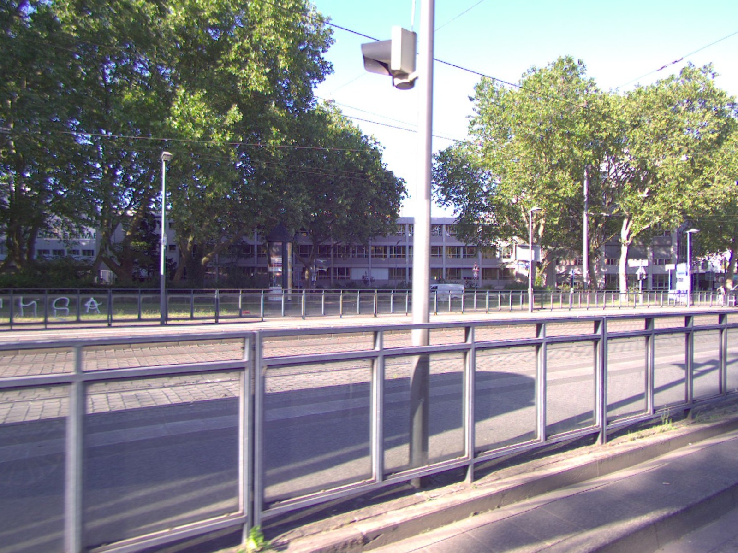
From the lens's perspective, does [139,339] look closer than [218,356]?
No

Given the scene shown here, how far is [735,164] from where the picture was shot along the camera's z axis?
37574 millimetres

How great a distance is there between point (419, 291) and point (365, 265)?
63777mm

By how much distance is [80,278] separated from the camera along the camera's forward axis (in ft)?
81.3

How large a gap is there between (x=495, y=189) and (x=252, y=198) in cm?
2451

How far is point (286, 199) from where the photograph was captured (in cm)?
2577

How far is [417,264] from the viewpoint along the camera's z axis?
2.83 meters

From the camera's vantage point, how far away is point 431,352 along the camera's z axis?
9.50 metres

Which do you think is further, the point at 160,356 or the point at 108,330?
the point at 108,330

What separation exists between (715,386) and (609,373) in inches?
51.3

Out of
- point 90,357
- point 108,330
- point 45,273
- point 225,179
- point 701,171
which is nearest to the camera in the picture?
point 90,357

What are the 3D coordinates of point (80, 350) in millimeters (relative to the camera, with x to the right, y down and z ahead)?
(-5826, 1445, 8850)

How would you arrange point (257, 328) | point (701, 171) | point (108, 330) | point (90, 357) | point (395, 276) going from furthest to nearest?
point (395, 276)
point (701, 171)
point (257, 328)
point (108, 330)
point (90, 357)

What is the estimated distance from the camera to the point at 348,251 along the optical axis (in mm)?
66267

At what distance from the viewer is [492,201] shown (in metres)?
44.1

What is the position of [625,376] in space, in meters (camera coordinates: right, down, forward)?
(3.25, 1.22, 5.97)

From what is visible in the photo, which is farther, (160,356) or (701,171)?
(701,171)

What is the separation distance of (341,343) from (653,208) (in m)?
41.0

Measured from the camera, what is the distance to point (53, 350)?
869cm

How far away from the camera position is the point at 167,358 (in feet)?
27.1

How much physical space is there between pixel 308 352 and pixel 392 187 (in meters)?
23.8

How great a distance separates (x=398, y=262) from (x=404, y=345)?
5680 centimetres

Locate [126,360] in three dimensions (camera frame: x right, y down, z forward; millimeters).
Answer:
(-4446, 1478, 8065)
